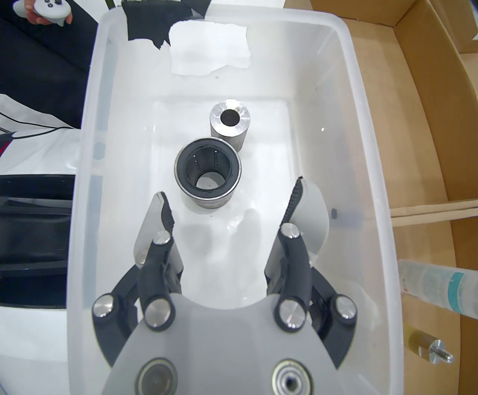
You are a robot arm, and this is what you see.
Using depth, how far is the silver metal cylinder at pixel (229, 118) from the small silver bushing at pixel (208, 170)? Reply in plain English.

Straight-line distance, the silver metal cylinder at pixel (229, 118) to the small silver bushing at pixel (208, 170): 5.9 cm.

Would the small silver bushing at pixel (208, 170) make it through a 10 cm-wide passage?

yes

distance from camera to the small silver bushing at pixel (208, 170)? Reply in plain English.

The range from the camera to the small silver bushing at pixel (208, 170) is 19.5 cm.

